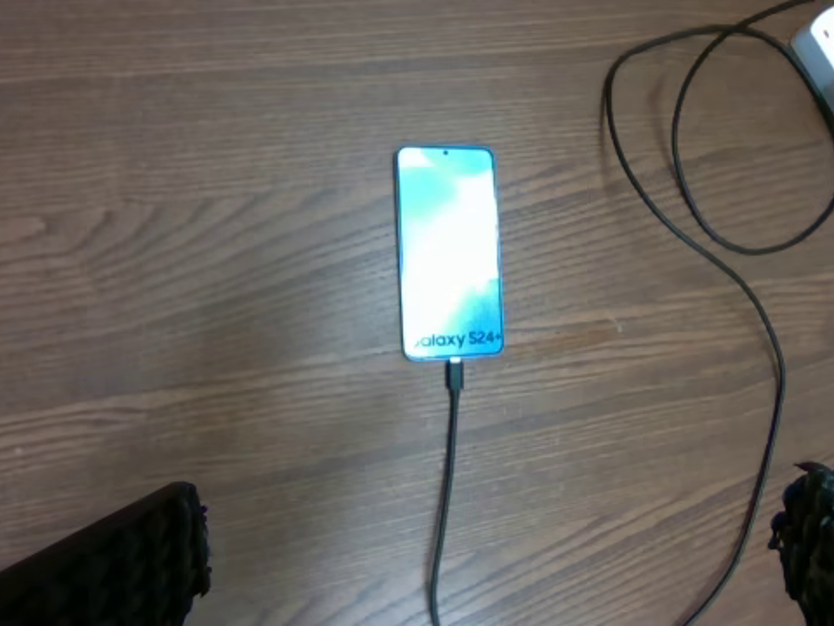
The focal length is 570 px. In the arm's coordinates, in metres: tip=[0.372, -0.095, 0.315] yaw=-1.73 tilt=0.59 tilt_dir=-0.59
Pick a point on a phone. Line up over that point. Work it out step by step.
Phone: at (447, 207)
Going straight down, the gripper lands at: (354, 391)
Offset right in the image ≈ 0.064 m
Offset up in the image ≈ 0.136 m
Image right, in the arm's axes = (cos(yaw), sin(yaw)) = (cos(-1.73), sin(-1.73)) = (-0.159, -0.987)
Image up, in the arm's axes = (-sin(yaw), cos(yaw)) = (0.987, -0.159)
Move = offset right · image right + offset up · image up = 0.064 · (-0.159, -0.987) + 0.136 · (0.987, -0.159) = (0.124, -0.085) m
Target = tip + move = (0.372, -0.095) + (0.124, -0.085) = (0.496, -0.180) m
Distance to move = √(0.124² + (-0.085)²) = 0.150 m
Already lined up (within 0.02 m)? 0.150 ≥ 0.02, so no
